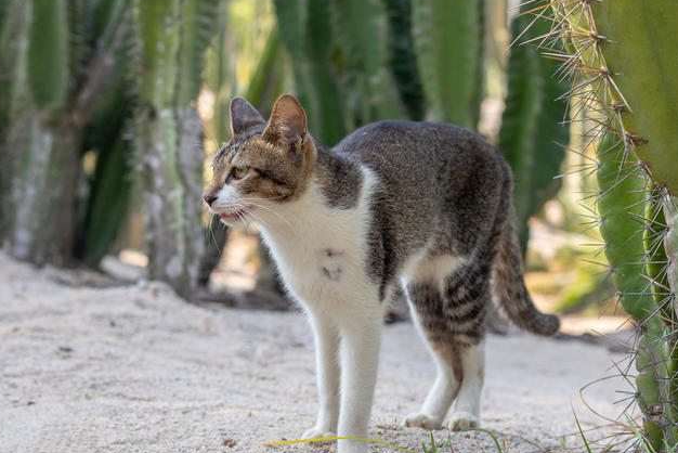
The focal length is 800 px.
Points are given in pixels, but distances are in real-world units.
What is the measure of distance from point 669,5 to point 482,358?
71.8 inches

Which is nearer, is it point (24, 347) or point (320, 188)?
point (320, 188)

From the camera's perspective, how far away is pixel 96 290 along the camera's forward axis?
4.83m

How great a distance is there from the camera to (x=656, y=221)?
2.25 metres

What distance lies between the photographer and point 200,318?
14.8 ft

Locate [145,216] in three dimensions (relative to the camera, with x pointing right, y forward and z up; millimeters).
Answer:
(-1135, 4741, 60)

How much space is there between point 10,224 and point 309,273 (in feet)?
12.7

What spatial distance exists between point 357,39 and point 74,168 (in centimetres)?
237

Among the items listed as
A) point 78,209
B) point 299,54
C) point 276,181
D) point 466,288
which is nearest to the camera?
point 276,181

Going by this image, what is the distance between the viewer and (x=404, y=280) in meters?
3.20

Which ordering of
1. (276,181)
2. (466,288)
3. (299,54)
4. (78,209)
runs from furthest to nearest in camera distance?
1. (78,209)
2. (299,54)
3. (466,288)
4. (276,181)

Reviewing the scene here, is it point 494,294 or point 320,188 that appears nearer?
point 320,188

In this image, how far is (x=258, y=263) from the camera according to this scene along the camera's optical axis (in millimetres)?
7090

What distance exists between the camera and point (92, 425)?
9.50 ft

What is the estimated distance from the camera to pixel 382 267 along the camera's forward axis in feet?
8.69

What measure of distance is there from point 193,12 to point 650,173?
3.18 m

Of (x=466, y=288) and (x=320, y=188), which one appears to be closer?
(x=320, y=188)

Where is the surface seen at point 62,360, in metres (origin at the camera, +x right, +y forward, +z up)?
(-1.22, 3.58, -0.59)

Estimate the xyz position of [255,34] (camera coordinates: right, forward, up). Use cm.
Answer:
(-88, 847, 203)

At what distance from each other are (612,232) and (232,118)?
141 cm

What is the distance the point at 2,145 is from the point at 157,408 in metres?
3.65

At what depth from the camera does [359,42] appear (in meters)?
5.09

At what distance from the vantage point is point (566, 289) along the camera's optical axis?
8.08 meters
